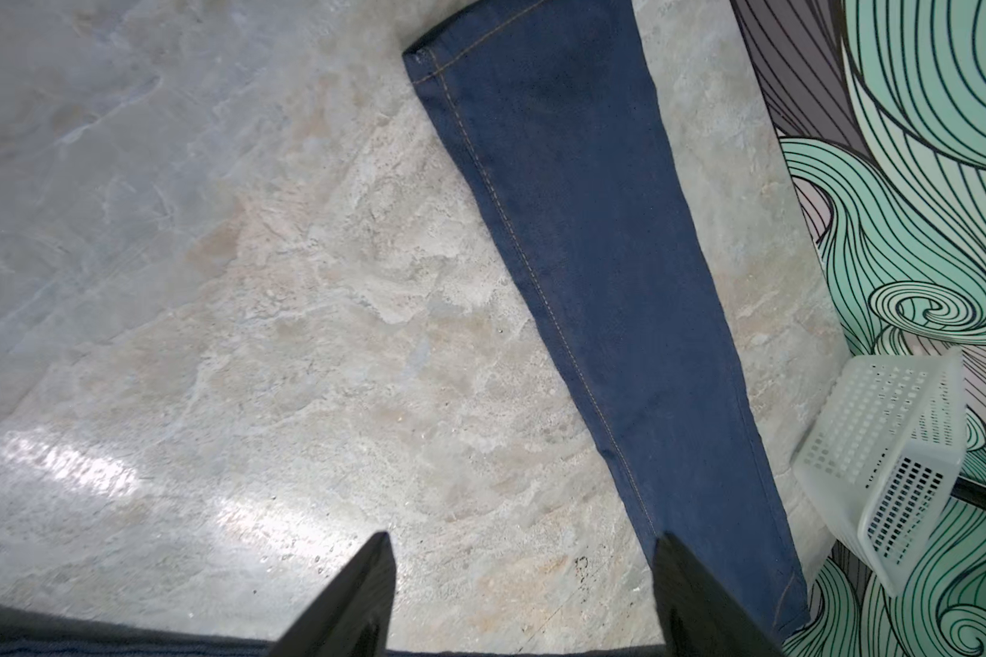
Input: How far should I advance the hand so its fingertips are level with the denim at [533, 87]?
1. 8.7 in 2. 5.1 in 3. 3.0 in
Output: 1. 8.7 in
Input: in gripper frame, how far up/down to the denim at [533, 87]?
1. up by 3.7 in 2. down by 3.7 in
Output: 1. up by 3.7 in
